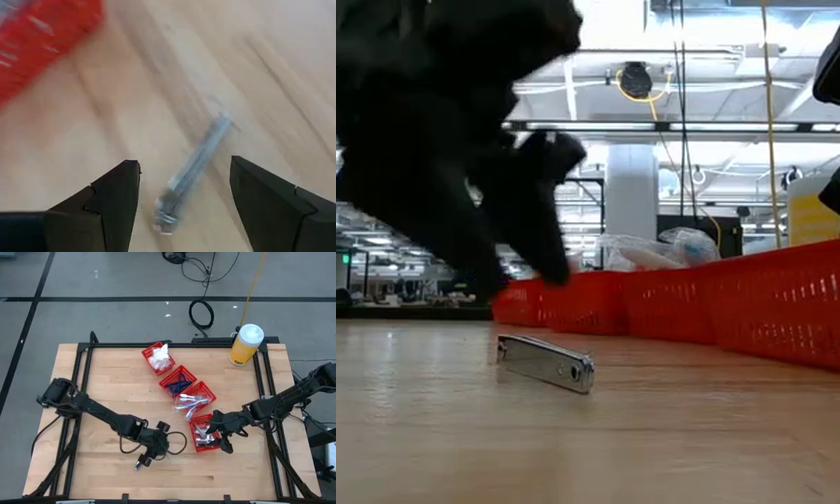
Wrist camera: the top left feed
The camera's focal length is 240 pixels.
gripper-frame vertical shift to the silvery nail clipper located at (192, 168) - 1 inch down.
